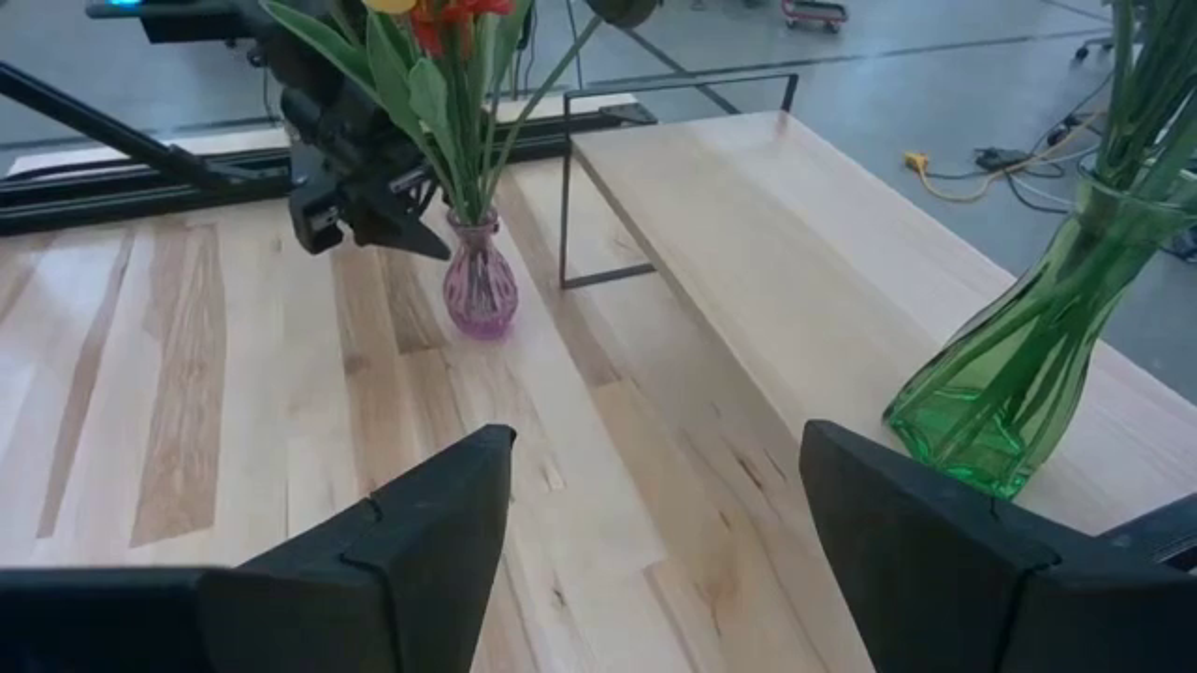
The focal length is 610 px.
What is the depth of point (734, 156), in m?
0.459
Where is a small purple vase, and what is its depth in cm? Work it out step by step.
Location: (479, 281)
Opposite edges: (446, 273), (511, 273)
Size in pixels = 511 − 446 = 65 px
True size ≈ 5.1 cm
Distance from the camera = focal length × true size / size in pixels = 610 × 5.1 / 65 = 47.9 cm
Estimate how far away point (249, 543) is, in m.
0.370
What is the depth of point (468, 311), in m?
0.487
